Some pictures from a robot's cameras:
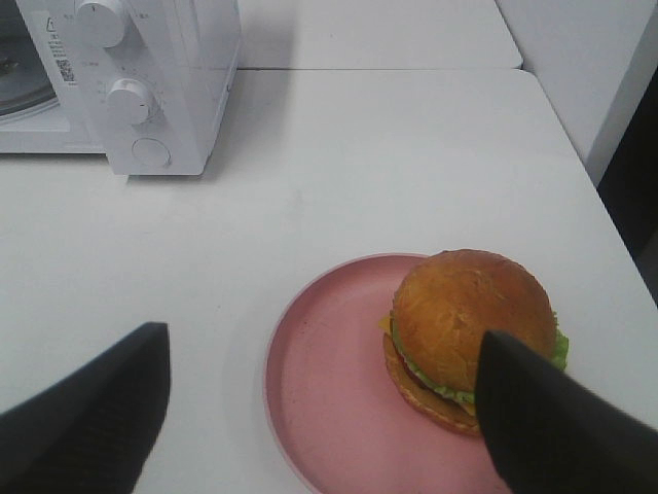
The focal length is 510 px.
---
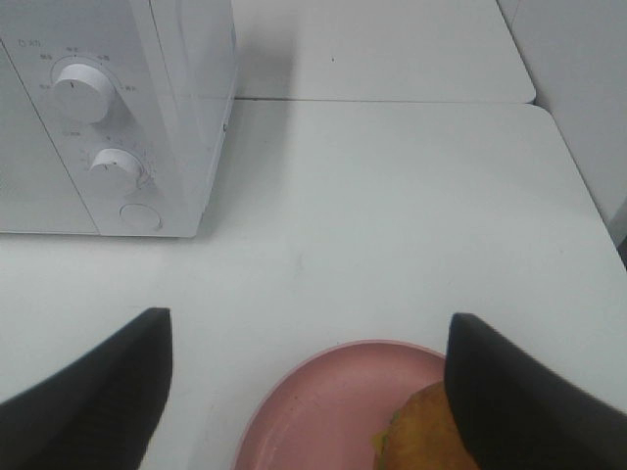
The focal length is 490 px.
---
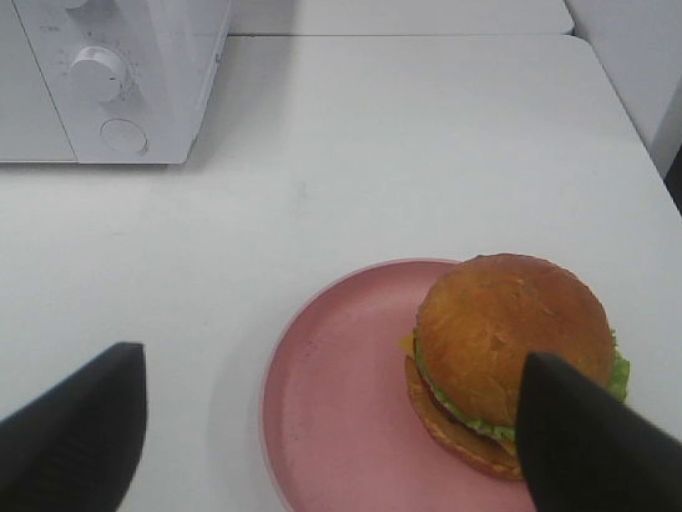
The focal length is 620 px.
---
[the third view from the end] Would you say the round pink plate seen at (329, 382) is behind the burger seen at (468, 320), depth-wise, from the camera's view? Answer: yes
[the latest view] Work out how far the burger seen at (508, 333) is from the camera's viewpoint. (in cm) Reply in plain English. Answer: It's 30.3 cm away.
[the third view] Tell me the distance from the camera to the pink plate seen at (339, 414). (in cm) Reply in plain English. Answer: Roughly 37.7 cm from the viewpoint.
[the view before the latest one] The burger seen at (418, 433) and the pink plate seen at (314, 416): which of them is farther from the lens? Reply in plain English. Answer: The pink plate is more distant.
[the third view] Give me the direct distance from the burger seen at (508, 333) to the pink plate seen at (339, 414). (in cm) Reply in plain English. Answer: I'd say 12.4 cm.
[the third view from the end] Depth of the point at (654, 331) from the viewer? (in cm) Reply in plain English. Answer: The depth is 41.1 cm.
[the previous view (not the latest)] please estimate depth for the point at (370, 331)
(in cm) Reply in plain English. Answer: The camera is 41.6 cm from the point at (370, 331).
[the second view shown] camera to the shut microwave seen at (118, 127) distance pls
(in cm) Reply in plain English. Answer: It's about 36.7 cm away.
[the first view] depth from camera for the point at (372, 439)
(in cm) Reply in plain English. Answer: Its depth is about 34.4 cm.
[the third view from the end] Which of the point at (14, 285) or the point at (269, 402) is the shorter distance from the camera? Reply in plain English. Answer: The point at (269, 402) is closer to the camera.
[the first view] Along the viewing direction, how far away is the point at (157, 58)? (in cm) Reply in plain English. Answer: The point at (157, 58) sits about 43.8 cm away.
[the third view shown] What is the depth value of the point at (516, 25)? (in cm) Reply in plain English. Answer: I'd estimate 70.1 cm.
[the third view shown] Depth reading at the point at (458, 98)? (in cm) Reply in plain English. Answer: Roughly 60.9 cm.
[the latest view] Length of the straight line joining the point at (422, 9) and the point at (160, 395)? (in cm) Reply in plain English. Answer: It's about 54.5 cm.
